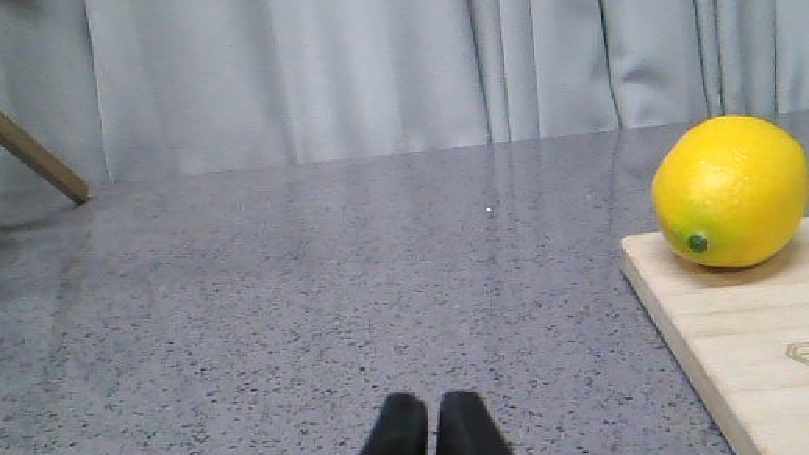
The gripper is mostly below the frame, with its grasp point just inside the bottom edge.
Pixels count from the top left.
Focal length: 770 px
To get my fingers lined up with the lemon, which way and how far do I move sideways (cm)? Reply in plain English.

Seen from the wrist camera, the lemon is offset from the fingertips by 13.4 centimetres right.

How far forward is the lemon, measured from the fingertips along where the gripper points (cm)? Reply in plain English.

The fingertips would come level with the lemon after a forward move of 22.3 centimetres.

